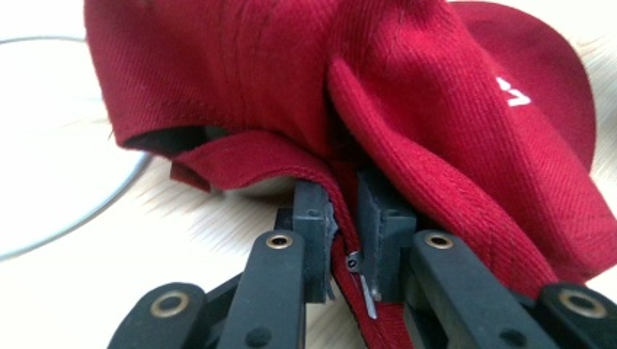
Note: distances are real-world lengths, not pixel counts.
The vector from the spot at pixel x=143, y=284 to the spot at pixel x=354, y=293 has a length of 8.2cm.
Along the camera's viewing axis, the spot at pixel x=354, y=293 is 9.4cm out.
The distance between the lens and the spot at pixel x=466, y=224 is 7.3cm.
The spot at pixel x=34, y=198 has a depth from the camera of 13.3cm.
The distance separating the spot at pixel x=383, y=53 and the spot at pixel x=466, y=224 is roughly 4.4cm.
